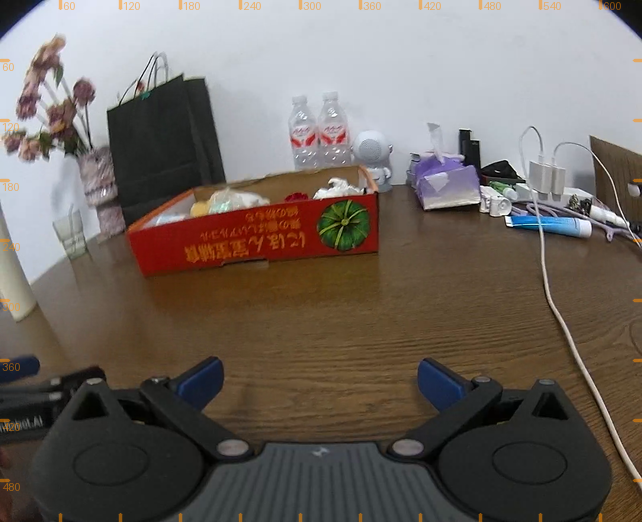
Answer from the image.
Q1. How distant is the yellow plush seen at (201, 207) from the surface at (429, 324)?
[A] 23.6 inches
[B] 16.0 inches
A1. B

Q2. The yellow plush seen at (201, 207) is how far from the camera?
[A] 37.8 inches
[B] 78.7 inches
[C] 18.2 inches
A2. C

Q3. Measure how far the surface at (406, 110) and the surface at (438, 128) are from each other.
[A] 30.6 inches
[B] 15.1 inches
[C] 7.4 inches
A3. C

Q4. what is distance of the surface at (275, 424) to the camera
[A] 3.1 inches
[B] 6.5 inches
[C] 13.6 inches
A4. B

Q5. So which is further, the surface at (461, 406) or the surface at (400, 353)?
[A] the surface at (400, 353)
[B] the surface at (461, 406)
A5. A

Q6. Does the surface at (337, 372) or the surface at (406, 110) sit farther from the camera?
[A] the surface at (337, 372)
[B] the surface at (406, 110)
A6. B

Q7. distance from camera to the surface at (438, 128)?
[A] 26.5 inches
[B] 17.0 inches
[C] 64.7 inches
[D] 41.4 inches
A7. B

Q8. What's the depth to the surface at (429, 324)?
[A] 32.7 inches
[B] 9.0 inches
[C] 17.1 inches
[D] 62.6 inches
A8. B

